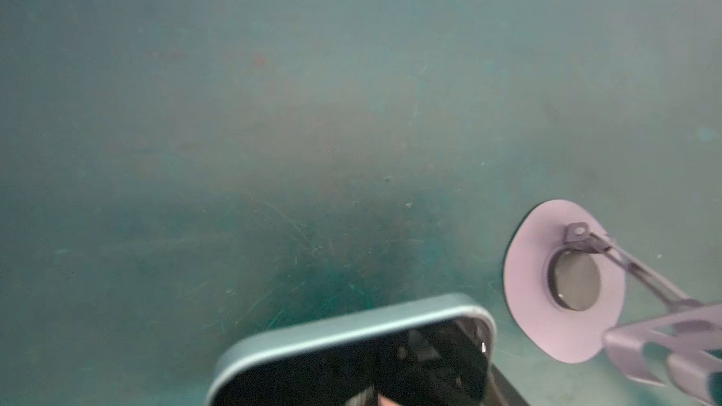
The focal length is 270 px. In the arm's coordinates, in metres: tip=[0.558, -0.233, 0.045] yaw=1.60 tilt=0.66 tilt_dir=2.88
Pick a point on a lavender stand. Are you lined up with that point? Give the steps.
Lavender stand: at (565, 278)
Spot straight below the gripper: (343, 344)
Gap right in the picture: about 0.125 m
Gap up in the picture: about 0.027 m
Picture right, in the arm's axes = (cos(yaw), sin(yaw)) = (cos(1.60), sin(1.60)) = (-0.029, 1.000)
Picture up, in the arm's axes = (-sin(yaw), cos(yaw)) = (-1.000, -0.029)
Move = gap right * picture right + gap up * picture up = 0.125 * (-0.029, 1.000) + 0.027 * (-1.000, -0.029) = (-0.031, 0.124) m
New position = tip + move = (0.558, -0.233) + (-0.031, 0.124) = (0.527, -0.109) m
Distance to move = sqrt((-0.031)^2 + 0.124^2) = 0.128 m
Lined up (within 0.02 m)? 0.128 >= 0.02, so no
